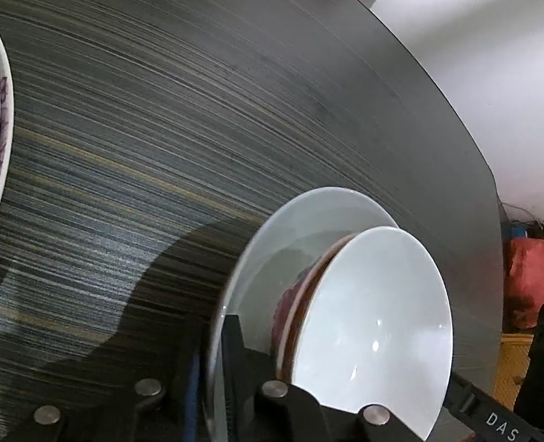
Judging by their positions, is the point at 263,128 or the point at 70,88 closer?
the point at 70,88

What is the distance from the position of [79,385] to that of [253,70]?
0.698 feet

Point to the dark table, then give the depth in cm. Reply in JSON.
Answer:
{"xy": [219, 91], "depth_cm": 18.7}

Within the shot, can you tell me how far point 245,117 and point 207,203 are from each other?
0.064 metres

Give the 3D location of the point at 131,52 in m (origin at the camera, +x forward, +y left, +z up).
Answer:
(0.154, 0.074, 0.096)

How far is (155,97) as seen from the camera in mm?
159

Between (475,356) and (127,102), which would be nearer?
(127,102)

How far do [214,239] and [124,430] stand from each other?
0.385ft

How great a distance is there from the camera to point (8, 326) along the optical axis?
0.095 m

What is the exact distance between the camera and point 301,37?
0.259m

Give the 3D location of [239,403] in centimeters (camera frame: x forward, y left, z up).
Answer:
(7.2, 0.7, -4.5)

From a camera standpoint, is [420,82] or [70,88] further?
[420,82]

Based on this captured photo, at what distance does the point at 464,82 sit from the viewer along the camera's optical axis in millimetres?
671

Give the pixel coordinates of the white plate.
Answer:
(304, 218)

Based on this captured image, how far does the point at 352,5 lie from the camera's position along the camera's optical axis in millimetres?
364

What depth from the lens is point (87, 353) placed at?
0.377 feet

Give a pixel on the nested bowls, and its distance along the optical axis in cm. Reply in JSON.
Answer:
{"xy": [373, 320], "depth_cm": 15.7}

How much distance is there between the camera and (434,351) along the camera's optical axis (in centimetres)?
14.7

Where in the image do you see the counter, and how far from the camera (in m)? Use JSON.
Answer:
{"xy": [272, 53], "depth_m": 0.228}

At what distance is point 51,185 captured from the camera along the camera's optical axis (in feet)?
0.386

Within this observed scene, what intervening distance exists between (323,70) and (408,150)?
0.143 meters
